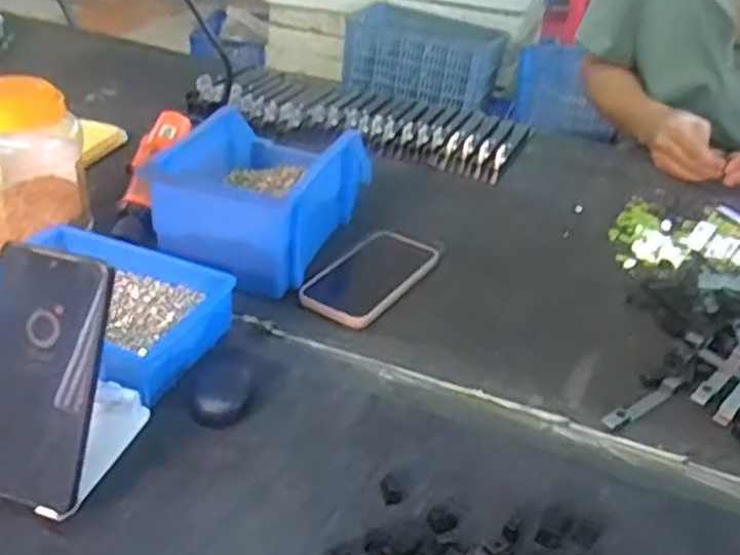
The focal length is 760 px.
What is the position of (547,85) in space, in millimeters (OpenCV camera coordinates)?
(615, -665, 2628)

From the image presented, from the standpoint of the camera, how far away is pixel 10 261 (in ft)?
1.59

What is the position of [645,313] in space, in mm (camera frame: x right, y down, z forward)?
(274, 36, 756)

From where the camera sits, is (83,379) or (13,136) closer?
(83,379)

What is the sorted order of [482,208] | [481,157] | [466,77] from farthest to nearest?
[466,77], [481,157], [482,208]

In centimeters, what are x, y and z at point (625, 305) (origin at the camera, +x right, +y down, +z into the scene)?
(25.9, 2.8, 76.9)

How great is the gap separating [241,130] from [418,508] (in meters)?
0.53

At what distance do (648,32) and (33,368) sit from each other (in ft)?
3.35

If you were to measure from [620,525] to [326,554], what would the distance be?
20.7cm

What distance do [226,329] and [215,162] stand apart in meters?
0.23

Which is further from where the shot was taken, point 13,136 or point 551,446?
point 13,136

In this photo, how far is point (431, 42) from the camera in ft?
8.61

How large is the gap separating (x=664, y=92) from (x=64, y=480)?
3.416 ft

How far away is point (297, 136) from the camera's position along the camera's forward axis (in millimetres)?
1072

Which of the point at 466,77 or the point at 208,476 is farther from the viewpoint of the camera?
the point at 466,77

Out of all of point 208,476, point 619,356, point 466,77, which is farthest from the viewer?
point 466,77

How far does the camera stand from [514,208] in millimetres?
943

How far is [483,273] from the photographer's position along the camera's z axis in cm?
80.1

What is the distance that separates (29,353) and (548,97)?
241.2 cm

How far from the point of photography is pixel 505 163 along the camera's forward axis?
3.404ft

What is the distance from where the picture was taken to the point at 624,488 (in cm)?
56.3

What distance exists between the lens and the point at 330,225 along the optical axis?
2.751 ft

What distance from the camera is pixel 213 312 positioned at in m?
0.64
